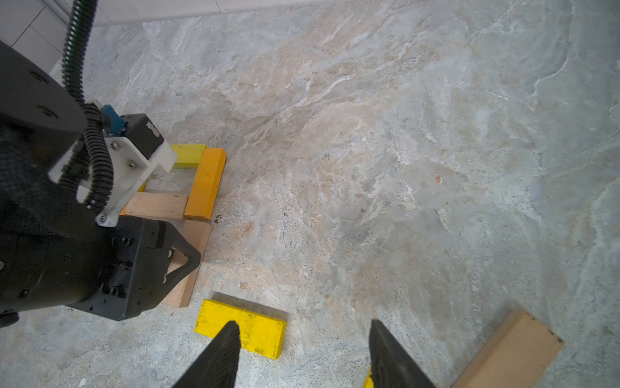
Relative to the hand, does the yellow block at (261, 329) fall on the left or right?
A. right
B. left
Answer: B.
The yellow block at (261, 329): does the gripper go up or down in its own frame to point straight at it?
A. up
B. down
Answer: B.
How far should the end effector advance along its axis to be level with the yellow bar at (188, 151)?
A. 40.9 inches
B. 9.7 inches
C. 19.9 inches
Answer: B.
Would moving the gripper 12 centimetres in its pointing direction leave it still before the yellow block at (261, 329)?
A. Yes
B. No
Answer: B.
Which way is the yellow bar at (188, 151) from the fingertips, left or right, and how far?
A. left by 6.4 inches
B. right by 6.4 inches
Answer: A.
